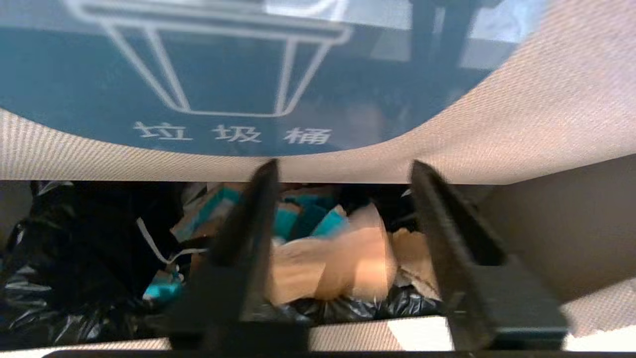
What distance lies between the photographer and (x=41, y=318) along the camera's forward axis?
15.1 centimetres

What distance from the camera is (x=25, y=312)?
0.151 metres

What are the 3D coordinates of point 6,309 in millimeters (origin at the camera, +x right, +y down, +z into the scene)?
(-147, 59, 150)

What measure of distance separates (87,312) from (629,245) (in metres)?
0.288

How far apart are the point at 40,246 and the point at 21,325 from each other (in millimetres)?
42

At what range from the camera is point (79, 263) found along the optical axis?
0.182 metres

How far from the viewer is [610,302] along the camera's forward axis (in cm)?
14.8

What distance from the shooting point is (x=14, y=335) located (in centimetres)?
14.4

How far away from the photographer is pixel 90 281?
18.0 cm

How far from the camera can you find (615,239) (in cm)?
18.2

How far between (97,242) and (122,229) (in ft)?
0.079

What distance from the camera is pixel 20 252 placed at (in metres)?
0.166

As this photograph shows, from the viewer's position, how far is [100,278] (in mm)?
187

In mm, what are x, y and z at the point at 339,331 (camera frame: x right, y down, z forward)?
(9, 64, 140)

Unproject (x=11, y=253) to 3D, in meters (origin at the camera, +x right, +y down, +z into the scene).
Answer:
(-0.161, 0.036, 0.166)

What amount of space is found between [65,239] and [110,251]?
2.7cm
